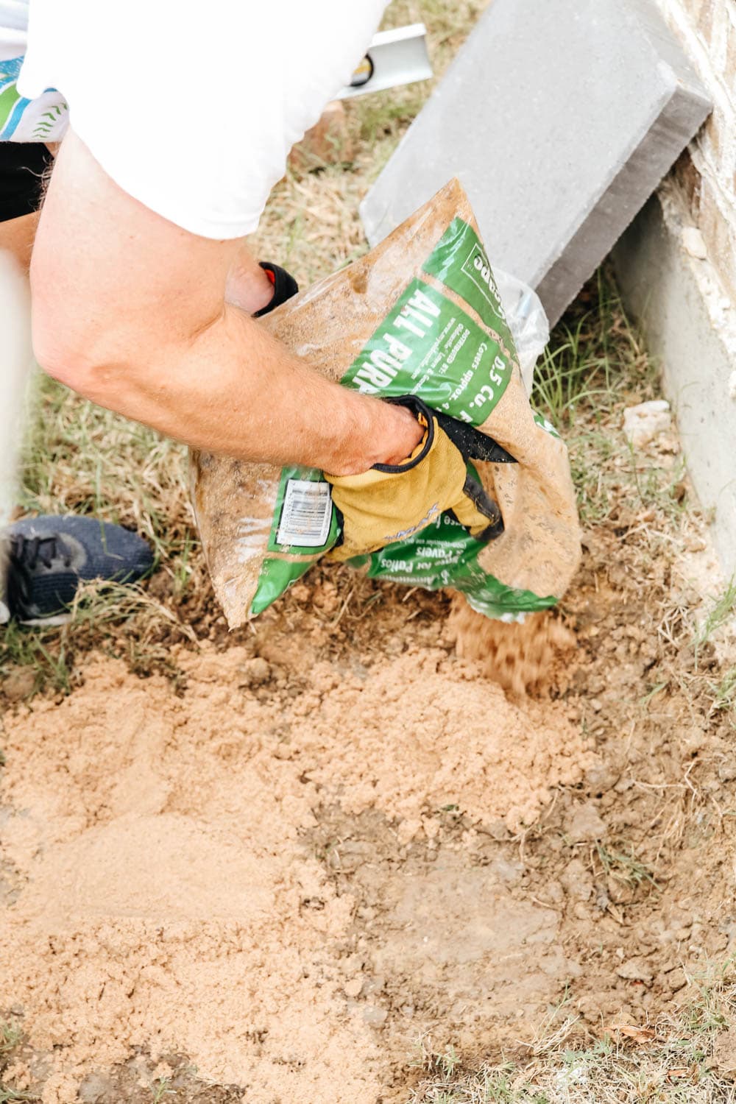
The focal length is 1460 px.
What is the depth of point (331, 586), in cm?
158.4
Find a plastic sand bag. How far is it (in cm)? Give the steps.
Position in the image: (447, 369)
Edge pixels: (358, 567), (460, 187)
Size in the image = sqrt((460 - 358)**2 + (567 - 187)**2) = 393 px
Physical size ~ 36.0 cm
Depth = focal length * physical size / size in the image = 1460 * 36.0 / 393 = 133.7 cm
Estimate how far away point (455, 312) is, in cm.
130.5
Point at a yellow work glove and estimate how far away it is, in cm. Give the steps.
Position in the image: (417, 488)
Edge pixels: (327, 554), (499, 446)
Size in the image = sqrt((499 - 327)**2 + (554 - 446)**2) = 203 px
Physical size ~ 18.5 cm
Depth = focal length * physical size / size in the image = 1460 * 18.5 / 203 = 133.1 cm
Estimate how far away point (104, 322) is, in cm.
106.8
